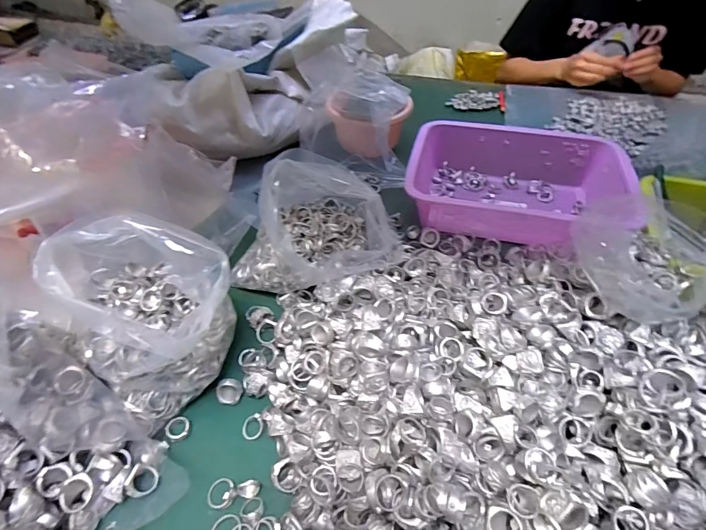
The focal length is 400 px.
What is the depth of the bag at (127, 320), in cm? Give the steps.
Endpoints: (66, 226), (213, 381)
True span ≈ 20.8 cm
Span in pixels = √((213 − 66)² + (381 − 226)²) = 214 px
Depth = focal length × true span / span in pixels = 400 × 20.8 / 214 = 38.9 cm
